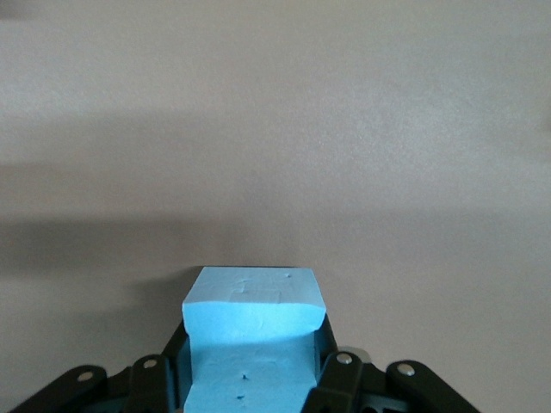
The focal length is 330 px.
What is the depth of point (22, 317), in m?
0.195
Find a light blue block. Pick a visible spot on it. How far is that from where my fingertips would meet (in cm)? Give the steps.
Where the fingertips would meet: at (255, 329), depth ≈ 16.4 cm
Light blue block: at (251, 318), depth ≈ 13.2 cm
Ahead = object depth − fingertip depth = 13.2 − 16.4 = -3.2 cm
Right of the fingertips ≈ 0.1 cm
Down from the fingertips ≈ -1.6 cm
Total distance = √(ahead² + right² + down²) = √((-3.2)² + 0.1² + (-1.6)²) = 3.6 cm
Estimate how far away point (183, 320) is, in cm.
14.5
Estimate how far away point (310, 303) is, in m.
0.135
